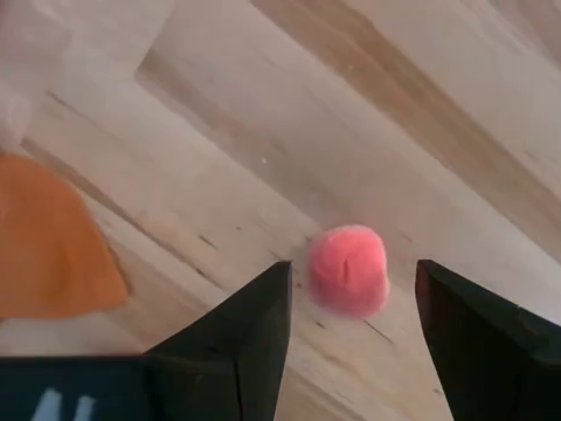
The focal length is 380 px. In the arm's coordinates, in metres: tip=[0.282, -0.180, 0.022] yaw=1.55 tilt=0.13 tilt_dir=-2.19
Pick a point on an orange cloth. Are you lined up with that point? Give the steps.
Orange cloth: at (28, 267)
Going straight down, the gripper lands at: (361, 244)
Offset right in the picture ≈ -0.117 m
Offset up in the picture ≈ -0.008 m
Picture right, in the arm's axes = (cos(yaw), sin(yaw)) = (cos(1.55), sin(1.55)) = (0.021, 1.000)
Picture up, in the arm's axes = (-sin(yaw), cos(yaw)) = (-1.000, 0.021)
Move = offset right × picture right + offset up × picture up = -0.117 × (0.021, 1.000) + (-0.008) × (-1.000, 0.021) = (0.006, -0.117) m
Goal = tip + move = (0.282, -0.180) + (0.006, -0.117) = (0.288, -0.297) m
Distance to move = √(0.006² + (-0.117)²) = 0.117 m
Lined up (within 0.02 m)? 0.117 ≥ 0.02, so no
